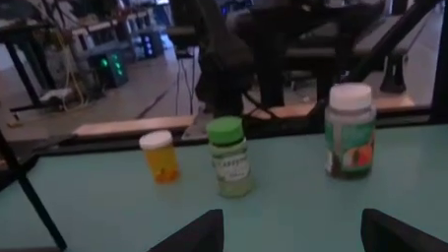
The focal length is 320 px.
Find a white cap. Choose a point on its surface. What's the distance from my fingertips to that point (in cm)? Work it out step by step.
Where the fingertips would meet: at (294, 225), depth ≈ 11.0 cm
White cap: at (351, 94), depth ≈ 37.8 cm
Ahead = object depth − fingertip depth = 37.8 − 11.0 = 26.8 cm
Right of the fingertips ≈ 9.2 cm
Down from the fingertips ≈ -10.9 cm
Total distance = √(ahead² + right² + down²) = √(26.8² + 9.2² + (-10.9)²) = 30.4 cm
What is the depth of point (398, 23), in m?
0.453
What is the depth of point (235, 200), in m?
0.409
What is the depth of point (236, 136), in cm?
38.0
